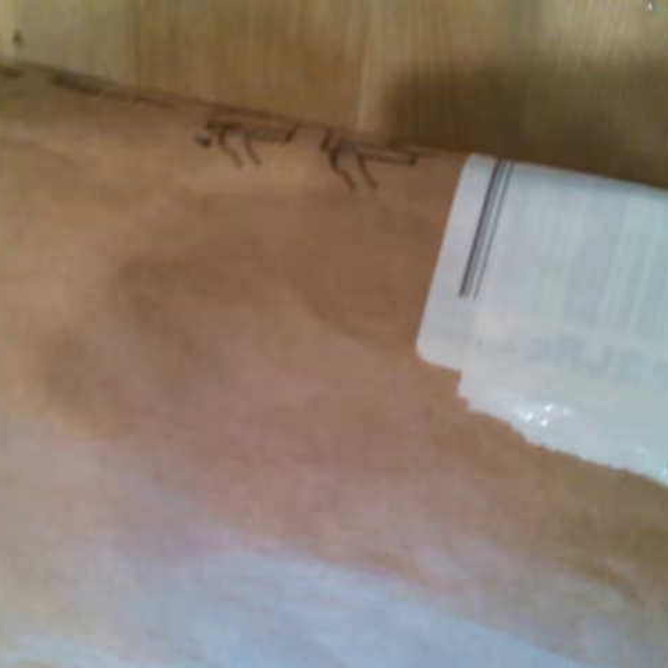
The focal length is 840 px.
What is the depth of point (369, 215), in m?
0.15
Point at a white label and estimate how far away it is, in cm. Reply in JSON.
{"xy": [589, 334], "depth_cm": 14.1}
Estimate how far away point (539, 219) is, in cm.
14.0
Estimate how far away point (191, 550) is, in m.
0.18
